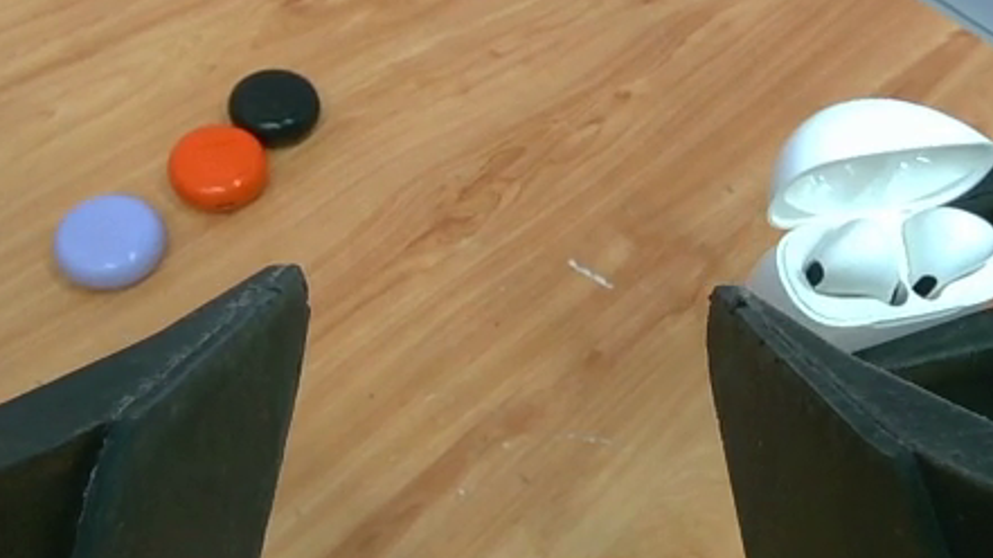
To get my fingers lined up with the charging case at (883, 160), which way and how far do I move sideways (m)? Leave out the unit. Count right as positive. 0.067
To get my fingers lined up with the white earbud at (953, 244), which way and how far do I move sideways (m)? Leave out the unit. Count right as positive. 0.081
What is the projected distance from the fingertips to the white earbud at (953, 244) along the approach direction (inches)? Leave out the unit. 0.5
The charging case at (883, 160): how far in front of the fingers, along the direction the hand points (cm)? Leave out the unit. 2.2
